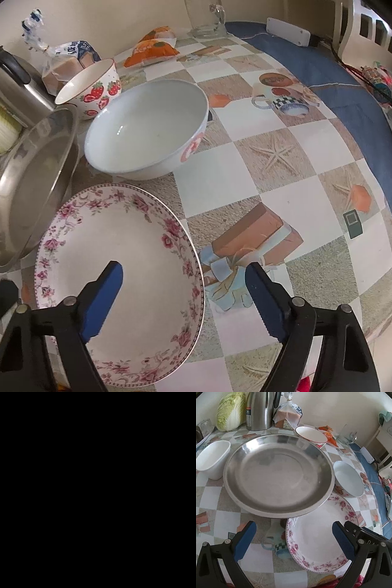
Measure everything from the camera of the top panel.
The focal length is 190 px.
Q: Is the floral plate at pixel x=151, y=281 farther from the camera than the steel basin at pixel x=28, y=187, or is it the other way around?
A: the steel basin
Q: Work out how far the strawberry bowl at pixel x=92, y=88 is from the steel basin at pixel x=28, y=187. Answer in centimetres.
A: 17.1 cm
Q: Checking: how far is the spot at x=79, y=79 from my camera right now in centimetres?
A: 23.5 cm
Q: What depth would a depth sensor at the camera report for the table at pixel x=285, y=187 in centimetres?
A: 15.3 cm
